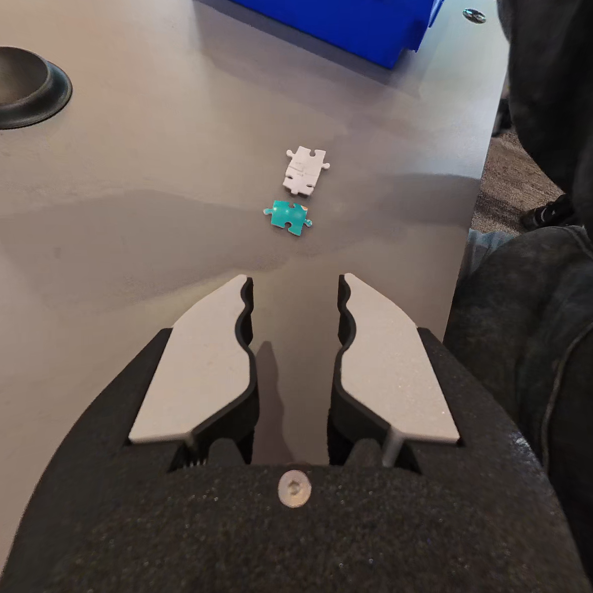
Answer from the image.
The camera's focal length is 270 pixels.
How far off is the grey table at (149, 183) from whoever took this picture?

~8.7 in

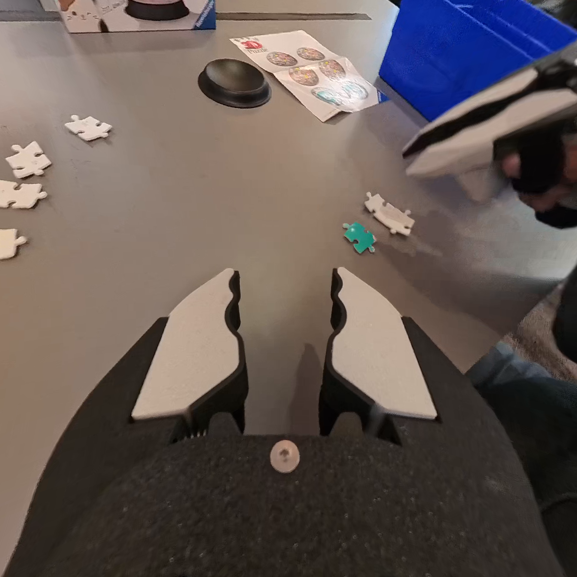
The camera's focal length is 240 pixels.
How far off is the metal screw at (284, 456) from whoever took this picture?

~2.0 in

